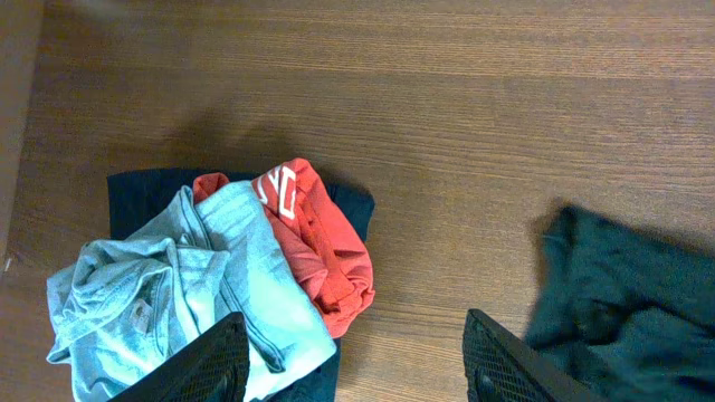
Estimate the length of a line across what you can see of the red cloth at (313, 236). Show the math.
True size: about 15.3 cm
Edges: (270, 170), (361, 310)
Size in the image = sqrt((361 - 270)^2 + (310 - 170)^2) = 167 px
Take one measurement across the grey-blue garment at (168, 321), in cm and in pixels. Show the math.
True size: about 17.7 cm
Edges: (73, 371), (285, 260)
Size in the image = sqrt((285 - 73)^2 + (371 - 260)^2) = 239 px
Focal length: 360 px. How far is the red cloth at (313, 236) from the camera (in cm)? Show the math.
Depth = focal length * true size / size in the image = 360 * 15.3 / 167 = 33.0 cm
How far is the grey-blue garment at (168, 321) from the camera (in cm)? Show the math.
Depth = focal length * true size / size in the image = 360 * 17.7 / 239 = 26.7 cm
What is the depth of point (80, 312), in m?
0.263
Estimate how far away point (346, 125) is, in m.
0.400
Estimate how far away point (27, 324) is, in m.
0.475
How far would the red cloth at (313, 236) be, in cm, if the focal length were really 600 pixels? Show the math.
Depth = focal length * true size / size in the image = 600 * 15.3 / 167 = 55.0 cm
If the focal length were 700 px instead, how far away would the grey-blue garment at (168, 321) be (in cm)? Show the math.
Depth = focal length * true size / size in the image = 700 * 17.7 / 239 = 51.8 cm
